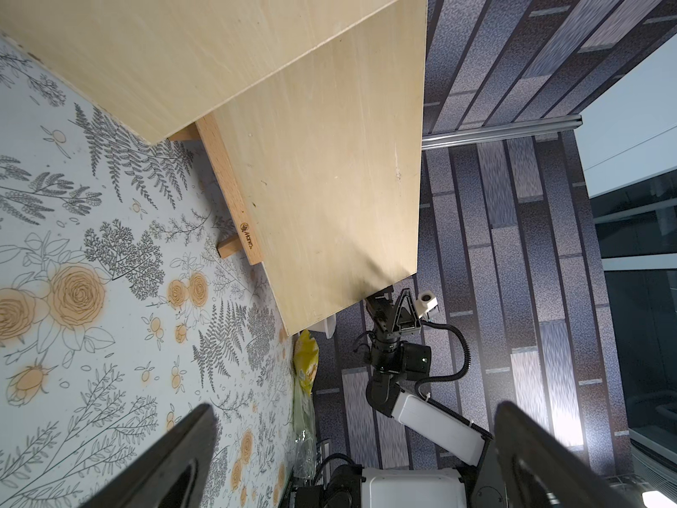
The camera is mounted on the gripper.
In this picture, how far from the camera is pixel 279,171? I need it in mm. Answer in JSON.
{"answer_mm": 376}
Range to pixel 59,115? I need it in mm. Answer in JSON.
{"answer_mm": 209}
Give me the direct distance from pixel 622,485 to pixel 103,287. I need it in mm. Answer in JSON.
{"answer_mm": 1271}
What distance separates pixel 280,240 from pixel 215,248? I need it in mm. Answer in JSON.
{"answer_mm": 89}
Depth to pixel 215,248, please. I need it in mm. Answer in JSON.
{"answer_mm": 407}
depth from camera for pixel 622,485
I need it in mm. Answer in JSON.
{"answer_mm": 770}
Pixel 175,16 vs pixel 103,287, which is nearer the lens? Answer in JSON.
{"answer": "pixel 175,16"}
